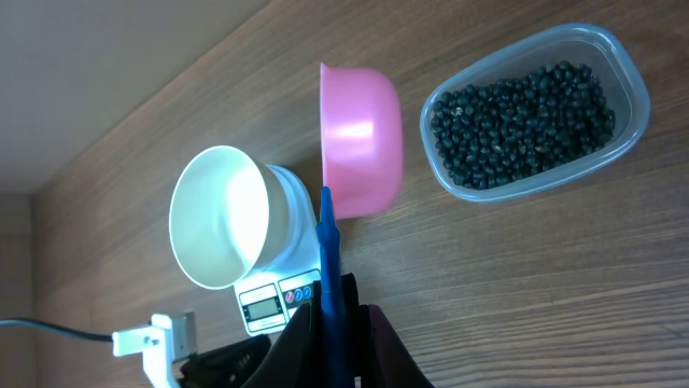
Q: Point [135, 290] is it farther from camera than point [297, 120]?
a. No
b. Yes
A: b
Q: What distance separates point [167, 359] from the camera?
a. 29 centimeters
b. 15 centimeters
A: a
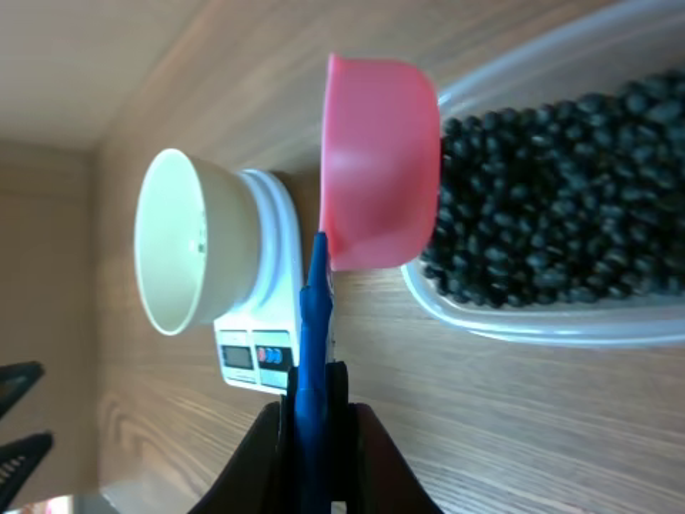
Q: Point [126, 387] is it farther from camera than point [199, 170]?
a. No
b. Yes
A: b
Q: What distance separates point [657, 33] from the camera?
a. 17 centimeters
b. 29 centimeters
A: a
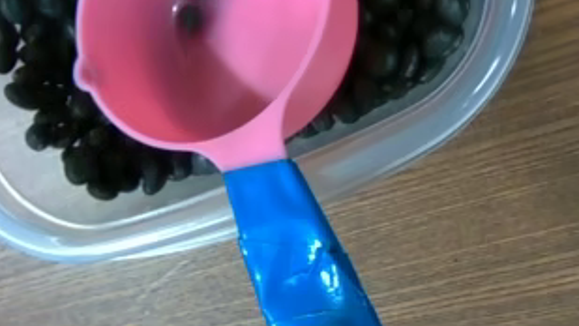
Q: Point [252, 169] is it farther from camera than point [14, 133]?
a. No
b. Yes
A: a
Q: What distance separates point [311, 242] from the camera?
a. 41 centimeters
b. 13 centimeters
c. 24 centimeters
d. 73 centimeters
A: b
